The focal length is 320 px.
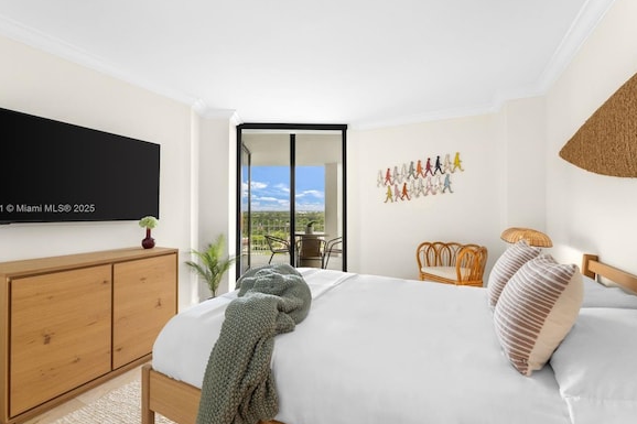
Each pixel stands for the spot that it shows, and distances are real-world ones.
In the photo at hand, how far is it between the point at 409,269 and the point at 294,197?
1938 millimetres

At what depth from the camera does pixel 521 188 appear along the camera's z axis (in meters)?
3.51

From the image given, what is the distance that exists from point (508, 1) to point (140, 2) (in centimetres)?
232

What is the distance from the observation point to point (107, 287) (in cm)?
228

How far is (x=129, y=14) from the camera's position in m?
2.08

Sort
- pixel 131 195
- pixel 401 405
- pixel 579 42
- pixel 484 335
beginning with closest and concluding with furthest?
pixel 401 405 → pixel 484 335 → pixel 579 42 → pixel 131 195

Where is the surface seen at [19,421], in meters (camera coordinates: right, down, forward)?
(-1.75, 1.22, 1.80)

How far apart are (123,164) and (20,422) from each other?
1.97 meters

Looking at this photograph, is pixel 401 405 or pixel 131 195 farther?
pixel 131 195

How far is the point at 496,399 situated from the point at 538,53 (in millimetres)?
2849

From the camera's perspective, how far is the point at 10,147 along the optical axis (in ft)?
6.76

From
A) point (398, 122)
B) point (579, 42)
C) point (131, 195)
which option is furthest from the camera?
point (398, 122)

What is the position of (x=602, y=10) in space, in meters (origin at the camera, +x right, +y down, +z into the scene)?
(1.80, -1.28, 2.09)

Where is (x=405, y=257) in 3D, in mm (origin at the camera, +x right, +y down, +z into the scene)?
(1156, 606, 4360)

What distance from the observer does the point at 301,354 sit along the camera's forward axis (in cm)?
129

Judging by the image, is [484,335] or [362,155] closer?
[484,335]

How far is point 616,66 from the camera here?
195 centimetres

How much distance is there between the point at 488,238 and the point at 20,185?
456cm

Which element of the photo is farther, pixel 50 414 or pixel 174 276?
pixel 174 276

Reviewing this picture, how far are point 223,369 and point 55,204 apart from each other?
2042mm

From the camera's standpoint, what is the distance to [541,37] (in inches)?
97.8

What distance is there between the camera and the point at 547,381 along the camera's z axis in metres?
1.11

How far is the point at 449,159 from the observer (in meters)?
4.17
